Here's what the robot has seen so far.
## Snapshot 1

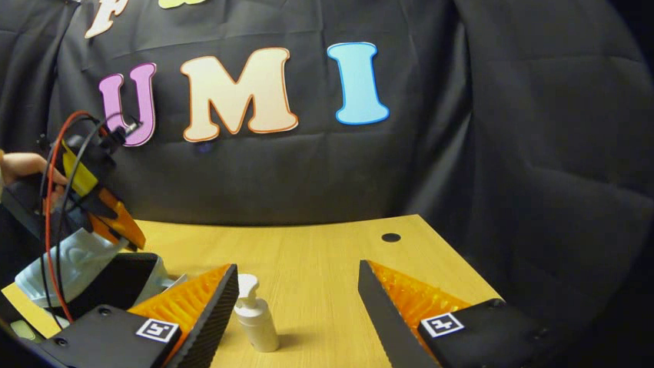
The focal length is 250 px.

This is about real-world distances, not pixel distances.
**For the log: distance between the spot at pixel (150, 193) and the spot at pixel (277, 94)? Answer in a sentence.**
The straight-line distance between the spot at pixel (150, 193) and the spot at pixel (277, 94) is 0.631 meters.

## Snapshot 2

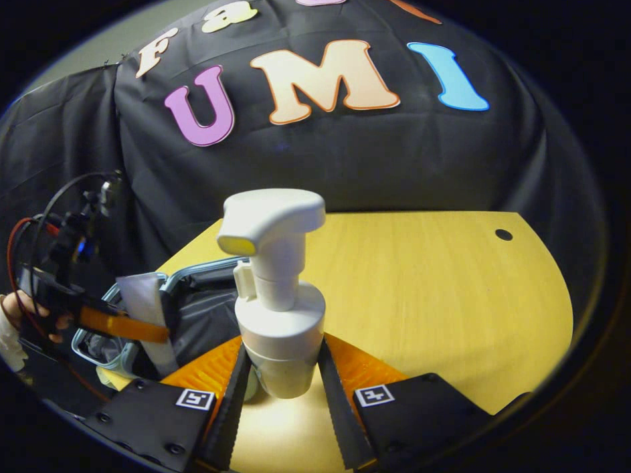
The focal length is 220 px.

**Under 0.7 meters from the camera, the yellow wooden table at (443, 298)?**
yes

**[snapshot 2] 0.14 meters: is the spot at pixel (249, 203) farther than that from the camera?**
no

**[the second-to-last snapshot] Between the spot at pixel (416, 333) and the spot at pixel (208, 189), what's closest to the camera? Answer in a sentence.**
In the comparison between the spot at pixel (416, 333) and the spot at pixel (208, 189), the closer to the camera is the spot at pixel (416, 333).

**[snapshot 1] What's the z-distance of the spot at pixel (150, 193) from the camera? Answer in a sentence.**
Looking through the camera, the spot at pixel (150, 193) is about 0.753 meters away.

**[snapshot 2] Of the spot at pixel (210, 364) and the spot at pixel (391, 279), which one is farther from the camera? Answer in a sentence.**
Between the spot at pixel (391, 279) and the spot at pixel (210, 364), the more distant from the lens is the spot at pixel (391, 279).

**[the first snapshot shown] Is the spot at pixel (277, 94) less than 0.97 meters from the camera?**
yes

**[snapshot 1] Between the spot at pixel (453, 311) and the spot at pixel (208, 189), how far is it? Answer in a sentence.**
The spot at pixel (208, 189) and the spot at pixel (453, 311) sit about 0.825 meters from each other.

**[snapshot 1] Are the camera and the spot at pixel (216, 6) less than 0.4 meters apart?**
no

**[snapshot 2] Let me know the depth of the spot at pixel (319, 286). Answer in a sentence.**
The distance from the camera to the spot at pixel (319, 286) comes out to 0.428 meters.

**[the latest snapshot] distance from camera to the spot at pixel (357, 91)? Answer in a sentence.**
The spot at pixel (357, 91) appears at a camera distance of 0.471 meters.

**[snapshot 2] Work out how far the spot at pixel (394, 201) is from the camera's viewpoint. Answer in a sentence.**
The distance from the camera to the spot at pixel (394, 201) comes out to 0.648 meters.

